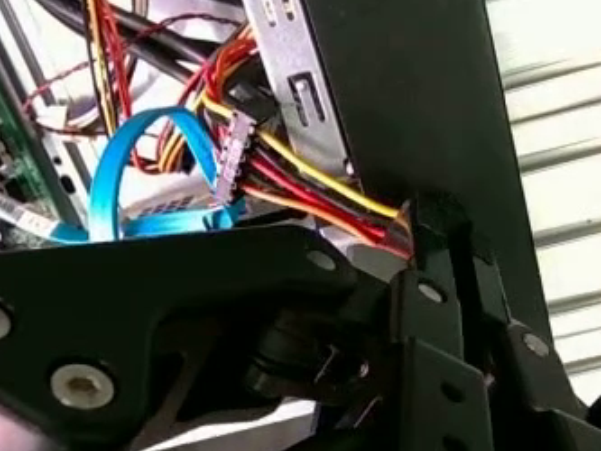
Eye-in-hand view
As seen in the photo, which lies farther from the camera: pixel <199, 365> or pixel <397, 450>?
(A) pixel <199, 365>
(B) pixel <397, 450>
A
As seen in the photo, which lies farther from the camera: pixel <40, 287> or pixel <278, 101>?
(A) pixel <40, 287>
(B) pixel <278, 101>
B
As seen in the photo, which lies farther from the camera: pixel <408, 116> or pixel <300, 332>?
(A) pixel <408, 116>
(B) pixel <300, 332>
A
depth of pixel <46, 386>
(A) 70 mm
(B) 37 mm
A
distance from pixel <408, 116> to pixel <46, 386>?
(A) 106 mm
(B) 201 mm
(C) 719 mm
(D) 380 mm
A
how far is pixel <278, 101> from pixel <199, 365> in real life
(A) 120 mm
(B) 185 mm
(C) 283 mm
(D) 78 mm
D
